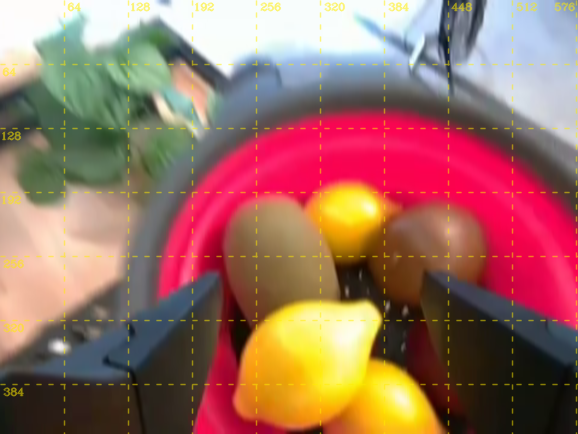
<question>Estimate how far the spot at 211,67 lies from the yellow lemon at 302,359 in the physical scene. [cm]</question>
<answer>45.3 cm</answer>
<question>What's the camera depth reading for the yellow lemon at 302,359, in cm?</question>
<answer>13.5 cm</answer>
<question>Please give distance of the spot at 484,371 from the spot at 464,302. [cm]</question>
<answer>1.4 cm</answer>
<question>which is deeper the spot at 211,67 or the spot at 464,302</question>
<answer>the spot at 211,67</answer>
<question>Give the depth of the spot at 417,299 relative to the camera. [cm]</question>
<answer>17.1 cm</answer>
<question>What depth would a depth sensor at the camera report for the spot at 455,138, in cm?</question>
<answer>19.4 cm</answer>
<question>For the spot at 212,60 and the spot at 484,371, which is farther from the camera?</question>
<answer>the spot at 212,60</answer>
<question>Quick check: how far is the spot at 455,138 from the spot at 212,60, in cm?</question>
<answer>39.9 cm</answer>
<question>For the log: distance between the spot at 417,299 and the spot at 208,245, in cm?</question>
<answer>9.8 cm</answer>
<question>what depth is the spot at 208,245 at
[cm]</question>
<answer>18.4 cm</answer>
